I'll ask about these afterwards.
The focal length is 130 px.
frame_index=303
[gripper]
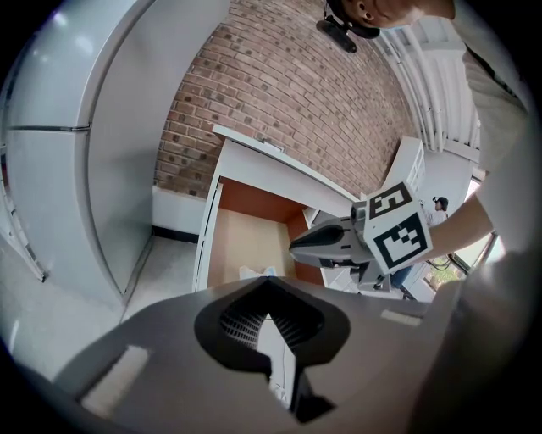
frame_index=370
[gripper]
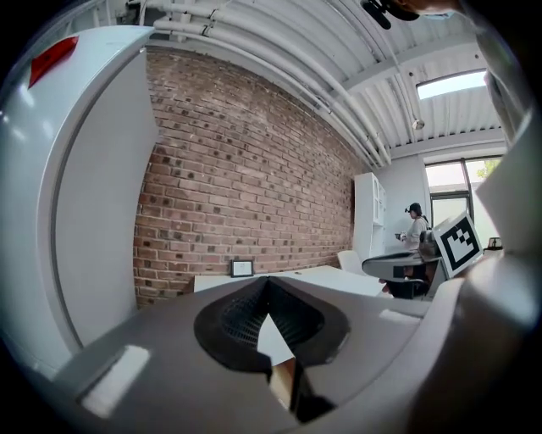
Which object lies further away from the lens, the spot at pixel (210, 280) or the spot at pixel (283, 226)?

In terms of distance to the camera, between the spot at pixel (210, 280) and the spot at pixel (283, 226) the larger belongs to the spot at pixel (283, 226).

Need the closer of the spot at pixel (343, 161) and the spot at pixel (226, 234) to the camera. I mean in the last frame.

In the depth comparison of the spot at pixel (343, 161) and the spot at pixel (226, 234), the closer one is the spot at pixel (226, 234).

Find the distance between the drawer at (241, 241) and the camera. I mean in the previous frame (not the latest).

In camera coordinates, the drawer at (241, 241) has a depth of 36.1 centimeters.

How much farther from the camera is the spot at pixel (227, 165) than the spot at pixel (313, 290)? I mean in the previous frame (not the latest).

Seen from the camera, the spot at pixel (227, 165) lies further off than the spot at pixel (313, 290) by about 18.2 centimeters.

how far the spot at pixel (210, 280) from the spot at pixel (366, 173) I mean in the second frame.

The estimated distance from the spot at pixel (366, 173) to the spot at pixel (210, 280) is 214.5 centimeters.

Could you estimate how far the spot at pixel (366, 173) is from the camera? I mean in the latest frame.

From where the picture was taken, the spot at pixel (366, 173) is about 151.4 centimeters away.

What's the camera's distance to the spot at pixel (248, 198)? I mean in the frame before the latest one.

In camera coordinates, the spot at pixel (248, 198) has a depth of 38.4 centimeters.

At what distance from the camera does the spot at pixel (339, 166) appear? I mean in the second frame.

The estimated depth of the spot at pixel (339, 166) from the camera is 155.9 centimeters.

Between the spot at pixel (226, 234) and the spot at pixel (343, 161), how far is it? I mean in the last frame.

The vector from the spot at pixel (343, 161) to the spot at pixel (226, 234) has a length of 185.5 centimeters.

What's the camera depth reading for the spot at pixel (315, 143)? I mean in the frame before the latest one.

From the lens, the spot at pixel (315, 143) is about 86.6 centimeters away.

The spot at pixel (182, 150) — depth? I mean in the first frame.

The camera sees the spot at pixel (182, 150) at a depth of 61.9 centimeters.

